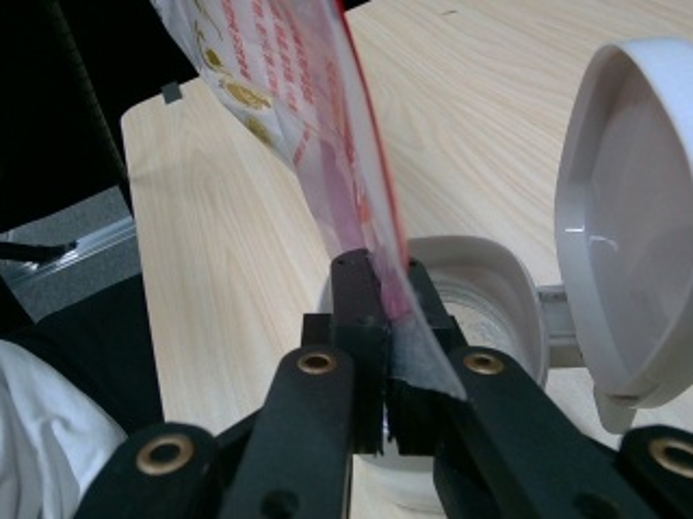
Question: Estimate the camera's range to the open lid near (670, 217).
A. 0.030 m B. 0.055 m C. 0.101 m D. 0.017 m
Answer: C. 0.101 m

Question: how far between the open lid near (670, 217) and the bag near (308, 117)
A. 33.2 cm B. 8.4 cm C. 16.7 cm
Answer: B. 8.4 cm

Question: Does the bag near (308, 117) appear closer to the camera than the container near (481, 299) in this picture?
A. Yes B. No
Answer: A. Yes

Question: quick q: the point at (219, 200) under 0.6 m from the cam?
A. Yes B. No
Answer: A. Yes

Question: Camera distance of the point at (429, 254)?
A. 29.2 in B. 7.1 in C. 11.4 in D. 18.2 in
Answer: B. 7.1 in

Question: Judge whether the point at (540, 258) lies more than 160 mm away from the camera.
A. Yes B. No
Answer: A. Yes

